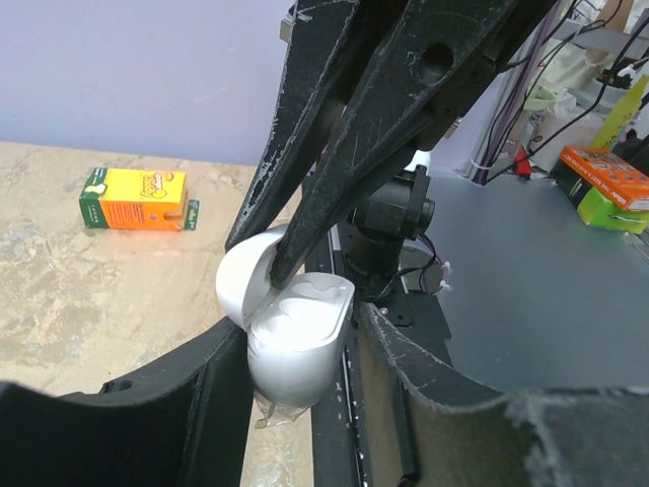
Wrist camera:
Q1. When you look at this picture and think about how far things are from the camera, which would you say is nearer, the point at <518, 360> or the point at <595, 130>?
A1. Of the point at <518, 360> and the point at <595, 130>, the one in front from the camera's view is the point at <518, 360>.

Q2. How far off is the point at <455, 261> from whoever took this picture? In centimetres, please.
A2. From where the picture was taken, the point at <455, 261> is about 55.1 centimetres away.

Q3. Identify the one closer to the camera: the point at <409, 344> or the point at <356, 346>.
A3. Of the point at <409, 344> and the point at <356, 346>, the one in front from the camera's view is the point at <409, 344>.

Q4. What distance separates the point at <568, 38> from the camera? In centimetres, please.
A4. Seen from the camera, the point at <568, 38> lies at a depth of 61.7 centimetres.

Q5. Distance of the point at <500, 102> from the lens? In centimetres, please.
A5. Judging by eye, the point at <500, 102> is 66.8 centimetres from the camera.

